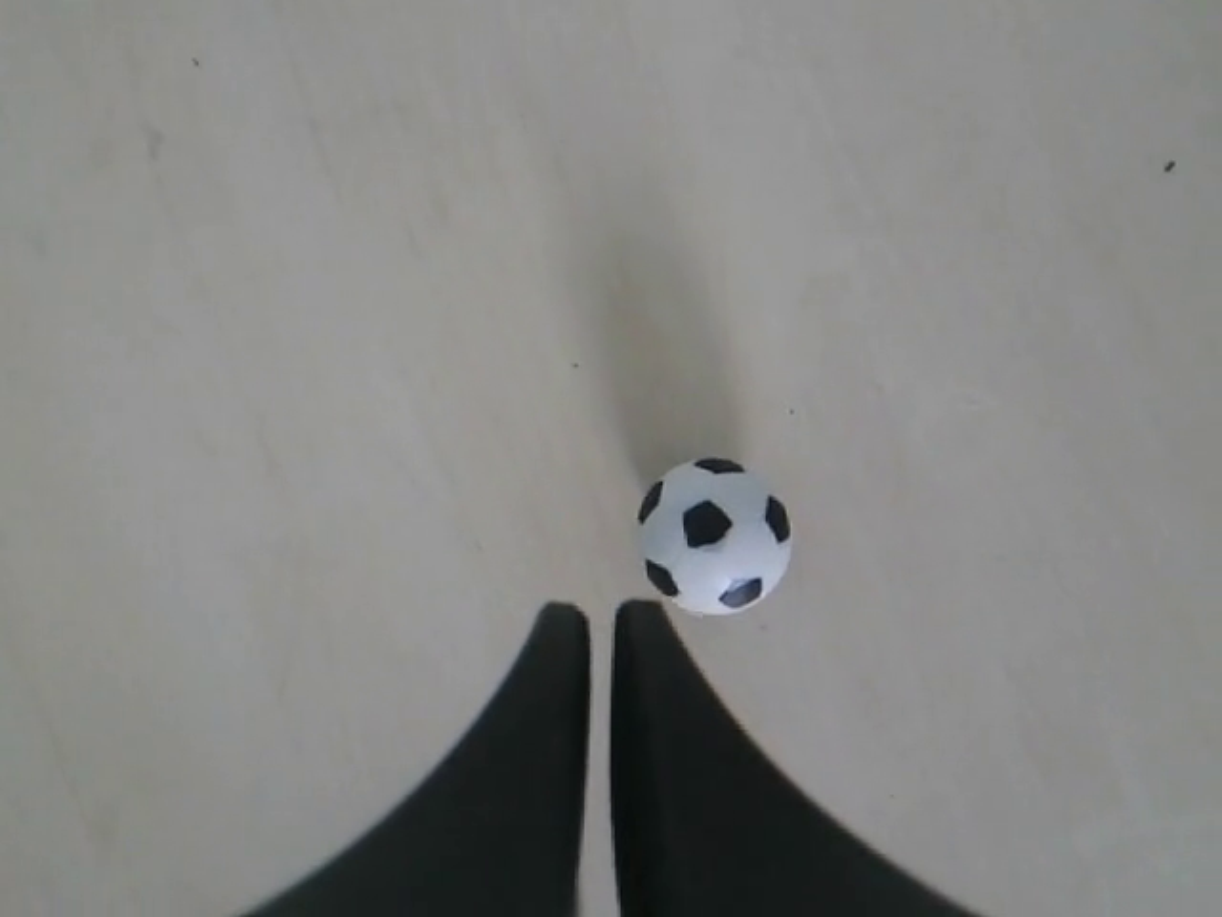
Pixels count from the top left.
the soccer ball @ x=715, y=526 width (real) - 3.2 centimetres
